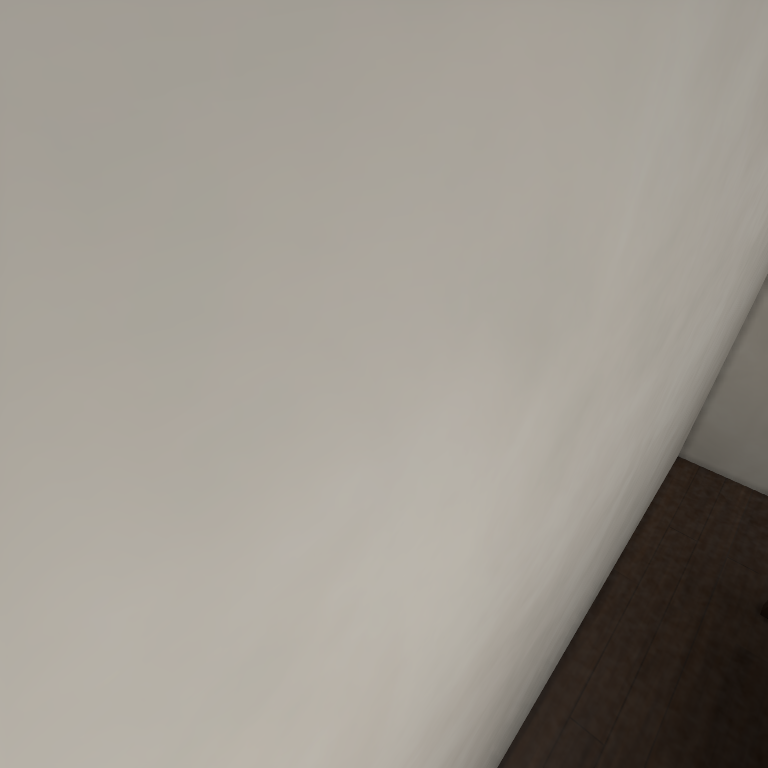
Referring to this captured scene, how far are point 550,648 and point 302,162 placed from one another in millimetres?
1617

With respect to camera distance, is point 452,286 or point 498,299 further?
point 498,299

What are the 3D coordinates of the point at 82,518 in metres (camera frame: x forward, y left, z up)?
(0.112, 0.071, -0.031)

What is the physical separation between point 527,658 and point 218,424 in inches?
43.84

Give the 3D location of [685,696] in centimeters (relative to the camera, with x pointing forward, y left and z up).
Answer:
(197.3, -124.7, -129.2)

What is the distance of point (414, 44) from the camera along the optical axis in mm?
129

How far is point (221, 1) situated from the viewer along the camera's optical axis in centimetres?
9.0

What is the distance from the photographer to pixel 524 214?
21.4cm

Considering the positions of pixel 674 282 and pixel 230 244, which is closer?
pixel 230 244

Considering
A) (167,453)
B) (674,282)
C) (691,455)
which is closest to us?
(167,453)

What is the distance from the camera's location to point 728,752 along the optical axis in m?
1.82

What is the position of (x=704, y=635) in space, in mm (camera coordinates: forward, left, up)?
(2159, -1450, -1138)

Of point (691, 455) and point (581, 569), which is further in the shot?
point (691, 455)

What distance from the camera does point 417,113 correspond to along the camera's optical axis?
140 millimetres

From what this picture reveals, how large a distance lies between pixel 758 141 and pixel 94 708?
0.82 metres

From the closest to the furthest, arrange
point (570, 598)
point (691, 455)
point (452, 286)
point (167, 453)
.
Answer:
point (167, 453)
point (452, 286)
point (570, 598)
point (691, 455)

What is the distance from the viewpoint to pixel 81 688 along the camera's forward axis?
0.433 feet

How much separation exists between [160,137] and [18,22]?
24mm

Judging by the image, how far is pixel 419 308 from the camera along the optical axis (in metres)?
0.18

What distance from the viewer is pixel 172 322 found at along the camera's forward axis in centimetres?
10.9

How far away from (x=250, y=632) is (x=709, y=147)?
51.4 centimetres

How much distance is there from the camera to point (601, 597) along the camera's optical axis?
7.590 ft

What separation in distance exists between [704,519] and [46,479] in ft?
10.56
